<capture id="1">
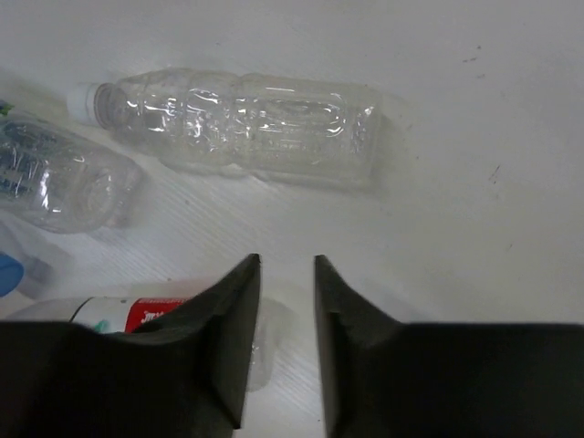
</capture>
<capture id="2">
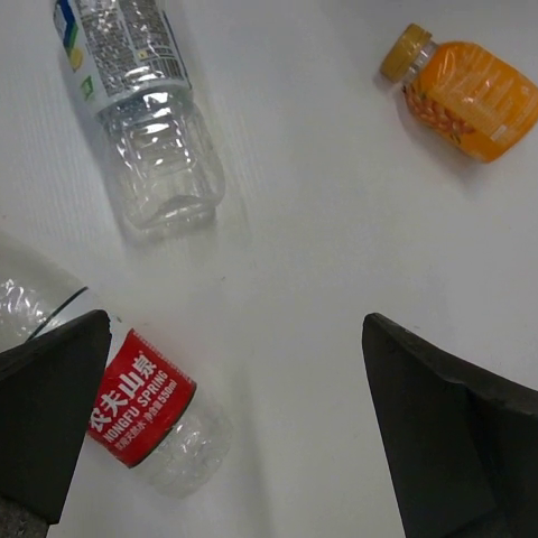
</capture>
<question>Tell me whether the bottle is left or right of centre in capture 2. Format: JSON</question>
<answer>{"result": "right"}</answer>
